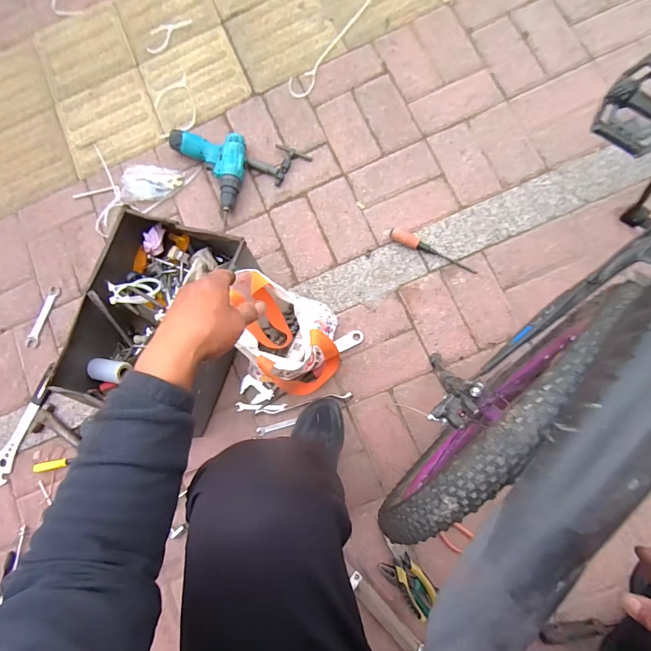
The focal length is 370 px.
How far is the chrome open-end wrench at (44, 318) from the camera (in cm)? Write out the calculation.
Edge pixels: (55, 288), (29, 348)
Real span across the view ≈ 16.2 cm
Apparent span = √((55 − 29)² + (348 − 288)²) = 65 px
Distance from the camera = focal length × real span / apparent span = 370 × 16.2 / 65 = 92.2 cm
